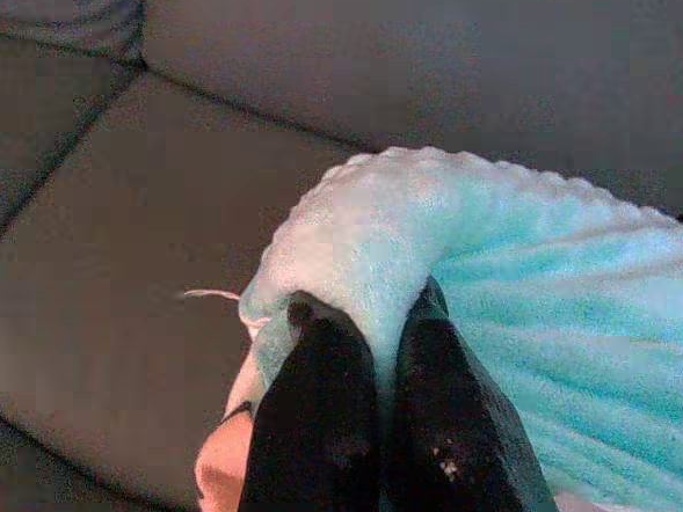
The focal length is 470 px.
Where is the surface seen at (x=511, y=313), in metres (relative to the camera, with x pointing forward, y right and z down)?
(0.113, 0.041, 0.014)

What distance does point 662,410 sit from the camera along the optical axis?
0.337 ft

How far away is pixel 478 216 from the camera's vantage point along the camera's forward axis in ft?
0.355

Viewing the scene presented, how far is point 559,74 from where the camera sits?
1.067 ft

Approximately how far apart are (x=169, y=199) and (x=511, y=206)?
0.239 metres

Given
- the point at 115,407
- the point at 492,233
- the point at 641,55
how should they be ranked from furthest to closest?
1. the point at 641,55
2. the point at 115,407
3. the point at 492,233

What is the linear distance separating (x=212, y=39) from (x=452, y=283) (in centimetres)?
31.4

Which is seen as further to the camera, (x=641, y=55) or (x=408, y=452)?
(x=641, y=55)

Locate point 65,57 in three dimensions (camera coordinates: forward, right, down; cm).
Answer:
(34.1, -20.1, -14.5)

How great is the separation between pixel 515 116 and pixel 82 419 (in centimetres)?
33.1

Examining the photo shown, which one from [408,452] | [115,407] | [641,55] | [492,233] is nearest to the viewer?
[408,452]

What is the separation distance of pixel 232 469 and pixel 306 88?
1.013 ft

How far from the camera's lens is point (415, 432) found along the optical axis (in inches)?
2.39

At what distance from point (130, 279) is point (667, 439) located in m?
0.253

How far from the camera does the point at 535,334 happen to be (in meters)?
0.111

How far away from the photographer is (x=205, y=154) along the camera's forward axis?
32.5 cm

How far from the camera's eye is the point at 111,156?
12.18 inches

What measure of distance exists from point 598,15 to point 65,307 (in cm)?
37.0

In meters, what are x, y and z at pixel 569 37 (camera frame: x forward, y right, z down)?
(0.314, 0.152, -0.145)

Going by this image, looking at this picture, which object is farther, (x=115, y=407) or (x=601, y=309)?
(x=115, y=407)

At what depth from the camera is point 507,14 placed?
31.0cm

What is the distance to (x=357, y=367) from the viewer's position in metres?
0.067

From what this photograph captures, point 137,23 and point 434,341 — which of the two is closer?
point 434,341
